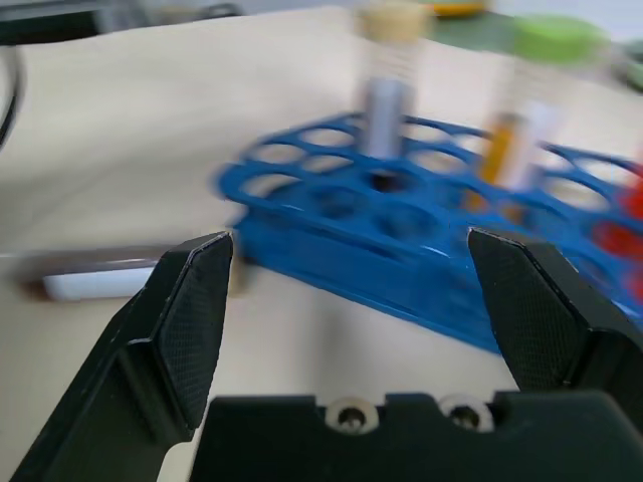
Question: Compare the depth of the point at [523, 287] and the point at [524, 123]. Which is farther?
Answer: the point at [524, 123]

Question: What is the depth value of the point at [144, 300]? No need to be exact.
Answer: 7 cm

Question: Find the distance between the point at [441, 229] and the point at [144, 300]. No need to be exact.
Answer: 14 cm

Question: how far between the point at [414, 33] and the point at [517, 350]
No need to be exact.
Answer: 16 cm

